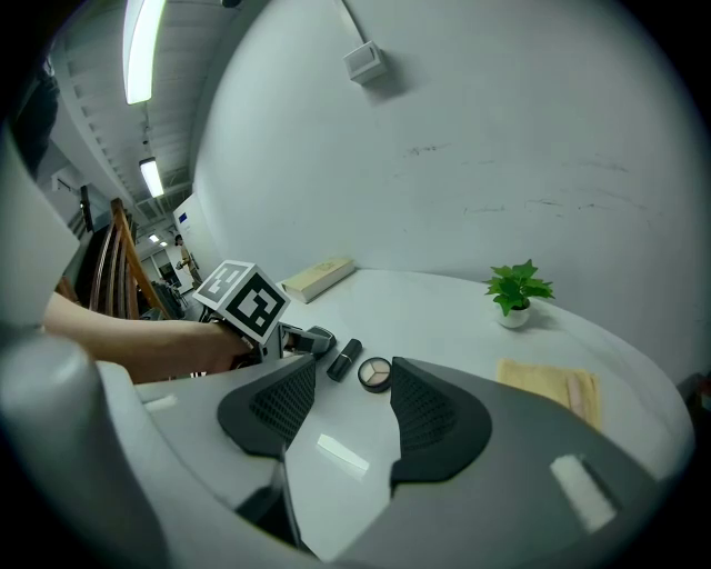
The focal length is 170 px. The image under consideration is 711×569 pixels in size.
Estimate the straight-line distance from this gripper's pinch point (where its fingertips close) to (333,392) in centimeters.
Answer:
15.9

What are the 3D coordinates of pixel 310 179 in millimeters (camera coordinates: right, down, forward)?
(-163, -358, 541)

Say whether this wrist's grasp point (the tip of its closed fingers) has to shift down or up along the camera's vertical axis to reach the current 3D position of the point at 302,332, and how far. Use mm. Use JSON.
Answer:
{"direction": "down", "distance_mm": 23}

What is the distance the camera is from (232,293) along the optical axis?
0.471ft

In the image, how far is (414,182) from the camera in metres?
0.365

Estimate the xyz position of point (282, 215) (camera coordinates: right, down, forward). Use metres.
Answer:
(-0.349, -0.305, 0.735)

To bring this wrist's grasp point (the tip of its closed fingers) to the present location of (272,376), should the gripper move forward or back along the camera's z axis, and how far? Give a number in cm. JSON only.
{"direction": "back", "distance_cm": 4.1}

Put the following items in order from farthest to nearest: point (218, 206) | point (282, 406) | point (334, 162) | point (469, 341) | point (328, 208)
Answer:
point (218, 206) → point (328, 208) → point (334, 162) → point (469, 341) → point (282, 406)

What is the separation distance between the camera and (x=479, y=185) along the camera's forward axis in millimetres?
285

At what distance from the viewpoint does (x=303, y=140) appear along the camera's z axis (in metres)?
0.470

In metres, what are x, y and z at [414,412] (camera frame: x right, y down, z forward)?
(0.030, 0.067, 0.069)

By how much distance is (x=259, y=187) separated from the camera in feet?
2.463

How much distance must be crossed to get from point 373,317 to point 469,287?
0.771 feet

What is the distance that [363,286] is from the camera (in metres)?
0.488

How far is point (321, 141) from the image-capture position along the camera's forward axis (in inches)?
17.29

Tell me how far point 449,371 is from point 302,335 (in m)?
0.200

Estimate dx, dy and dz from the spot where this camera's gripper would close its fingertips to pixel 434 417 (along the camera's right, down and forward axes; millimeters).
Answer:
(40, 5, -52)

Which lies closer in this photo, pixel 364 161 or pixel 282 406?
pixel 282 406

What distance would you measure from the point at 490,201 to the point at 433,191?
130mm

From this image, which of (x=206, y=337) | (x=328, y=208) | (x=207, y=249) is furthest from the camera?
(x=207, y=249)

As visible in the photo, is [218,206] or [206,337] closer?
[206,337]

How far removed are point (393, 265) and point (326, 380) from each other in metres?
0.381

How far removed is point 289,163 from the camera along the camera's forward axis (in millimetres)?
559

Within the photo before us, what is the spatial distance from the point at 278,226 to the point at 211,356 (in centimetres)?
78.9

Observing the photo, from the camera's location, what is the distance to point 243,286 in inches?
6.05

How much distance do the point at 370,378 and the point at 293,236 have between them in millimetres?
717

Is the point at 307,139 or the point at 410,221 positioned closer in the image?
the point at 410,221
